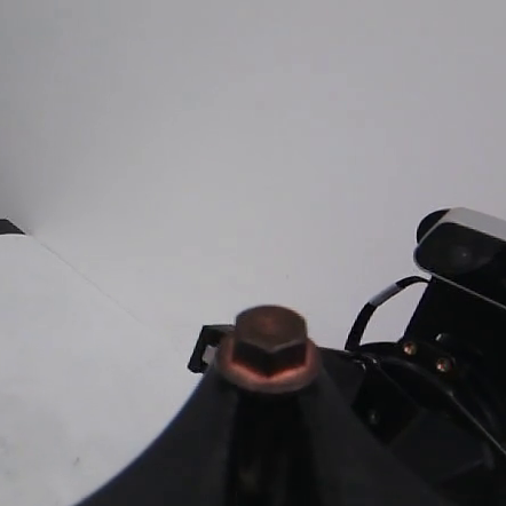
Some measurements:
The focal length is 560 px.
**The bare bolt near (269, 337) — depth, in centimeters? Answer in JSON.**
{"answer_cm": 9.8}

**Do you know how wide the bare bolt near (269, 337) is, in centimeters? Answer in JSON.**
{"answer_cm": 1.3}

